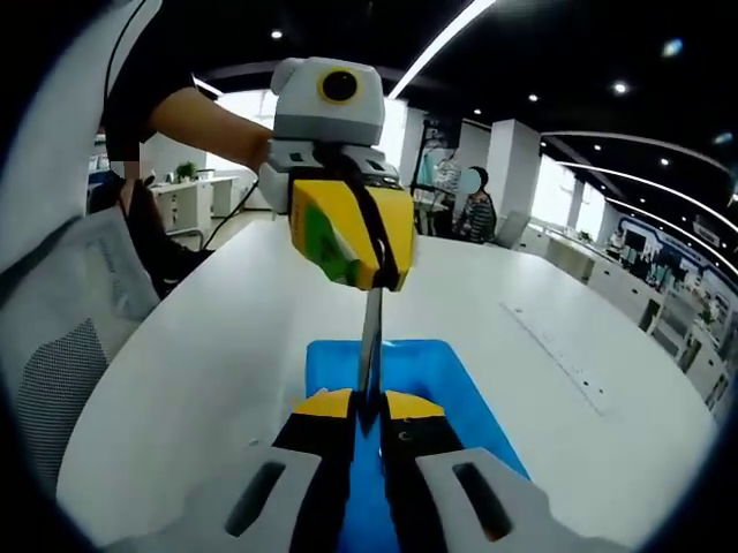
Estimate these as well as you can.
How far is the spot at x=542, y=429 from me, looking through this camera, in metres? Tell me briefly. The estimated depth of the spot at x=542, y=429 from the camera is 0.166m.
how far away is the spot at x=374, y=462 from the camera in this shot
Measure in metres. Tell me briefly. Relative to the camera, the spot at x=374, y=462 sits at a depth of 0.140m.
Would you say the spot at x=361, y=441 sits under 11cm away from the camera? No
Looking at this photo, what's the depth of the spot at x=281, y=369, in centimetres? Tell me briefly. The spot at x=281, y=369 has a depth from the camera of 21.4cm.
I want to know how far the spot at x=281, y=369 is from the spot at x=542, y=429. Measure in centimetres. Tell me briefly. The spot at x=281, y=369 and the spot at x=542, y=429 sit about 27.1cm from each other.
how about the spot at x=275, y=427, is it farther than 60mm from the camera Yes
